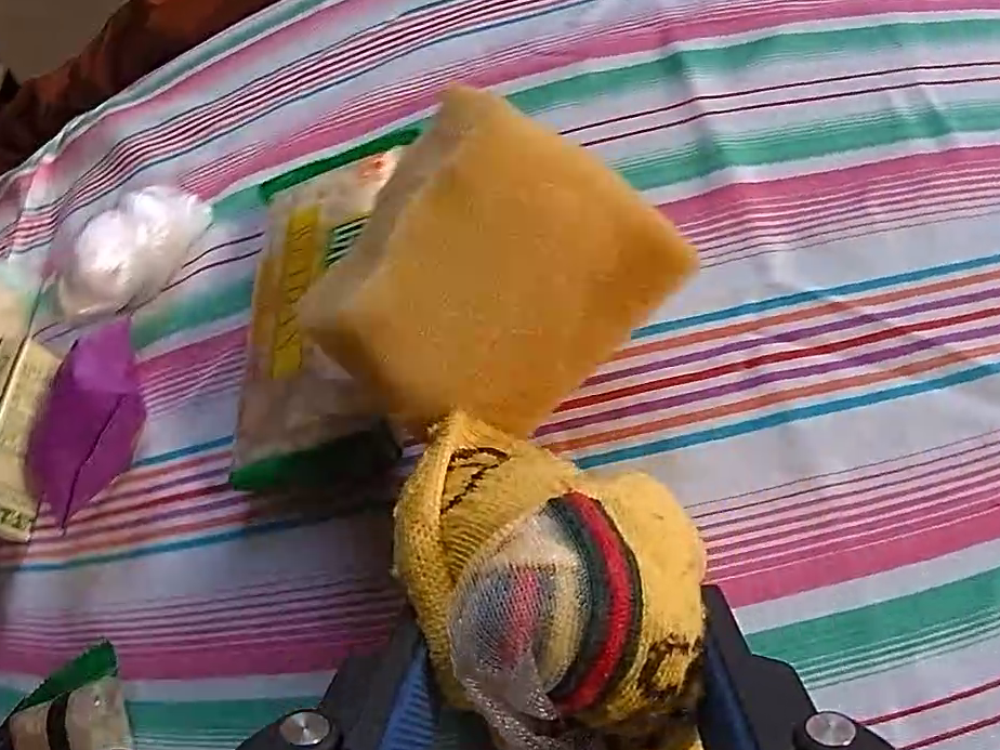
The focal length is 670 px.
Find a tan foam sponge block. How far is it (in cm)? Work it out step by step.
Pixel: (503, 262)
Edge pixels: (396, 416), (589, 156)
Span in pixels = sqrt((589 - 396)**2 + (416 - 156)**2) = 324 px
True span ~ 6.6 cm
Distance = focal length * true span / span in pixels = 670 * 6.6 / 324 = 13.6 cm
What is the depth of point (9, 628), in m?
0.180
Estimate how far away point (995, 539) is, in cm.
12.8
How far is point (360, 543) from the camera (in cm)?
16.2
